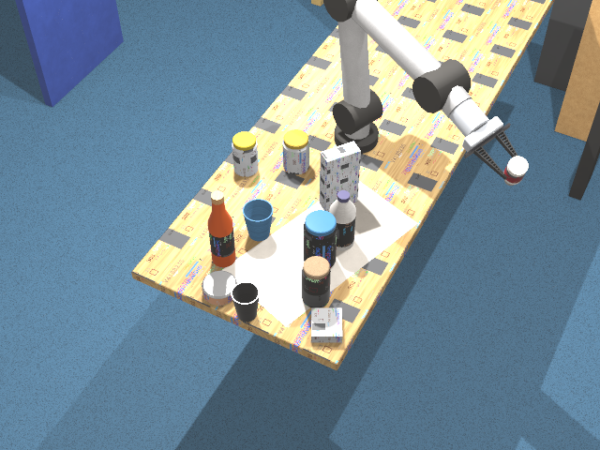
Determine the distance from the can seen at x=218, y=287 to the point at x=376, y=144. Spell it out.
sixty-six centimetres
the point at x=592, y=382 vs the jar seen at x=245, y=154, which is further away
the point at x=592, y=382
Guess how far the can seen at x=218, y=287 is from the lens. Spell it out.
two hundred eleven centimetres
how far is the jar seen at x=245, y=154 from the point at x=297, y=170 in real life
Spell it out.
fifteen centimetres
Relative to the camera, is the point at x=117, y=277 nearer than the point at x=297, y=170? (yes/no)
no
